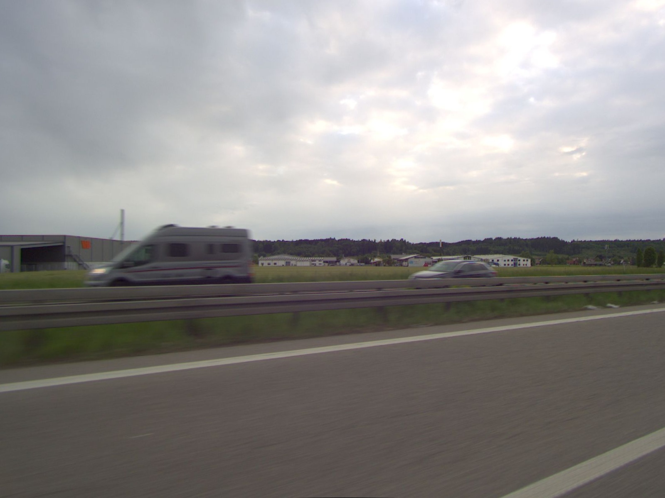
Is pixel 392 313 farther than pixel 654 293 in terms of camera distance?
No

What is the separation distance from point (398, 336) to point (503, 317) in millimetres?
3507

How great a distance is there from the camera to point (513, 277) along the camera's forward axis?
1093 centimetres

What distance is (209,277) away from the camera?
1616 cm

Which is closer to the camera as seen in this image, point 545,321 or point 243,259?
point 545,321

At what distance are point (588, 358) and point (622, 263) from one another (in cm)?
4794

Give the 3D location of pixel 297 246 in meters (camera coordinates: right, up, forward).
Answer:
(-1.54, 0.10, 17.97)

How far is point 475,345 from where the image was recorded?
6.59 meters

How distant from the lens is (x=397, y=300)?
868cm

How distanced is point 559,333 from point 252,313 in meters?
5.78

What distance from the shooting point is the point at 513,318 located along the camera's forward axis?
9.41 meters

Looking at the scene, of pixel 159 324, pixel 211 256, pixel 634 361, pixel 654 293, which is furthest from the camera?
pixel 211 256

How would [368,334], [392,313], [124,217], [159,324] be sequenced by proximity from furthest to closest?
1. [124,217]
2. [392,313]
3. [368,334]
4. [159,324]

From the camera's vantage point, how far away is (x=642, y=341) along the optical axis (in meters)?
6.94

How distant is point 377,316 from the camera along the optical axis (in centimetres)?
848

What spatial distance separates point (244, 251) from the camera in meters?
16.8

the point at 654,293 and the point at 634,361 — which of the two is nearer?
the point at 634,361

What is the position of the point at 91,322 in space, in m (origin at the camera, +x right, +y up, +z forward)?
(-3.48, -1.02, 6.04)

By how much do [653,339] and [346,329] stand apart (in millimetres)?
5590

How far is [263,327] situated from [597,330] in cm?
658

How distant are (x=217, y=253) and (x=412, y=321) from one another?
10.4 m

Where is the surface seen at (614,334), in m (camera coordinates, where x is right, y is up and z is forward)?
(5.36, -1.56, 7.58)

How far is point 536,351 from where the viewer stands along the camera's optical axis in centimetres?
611
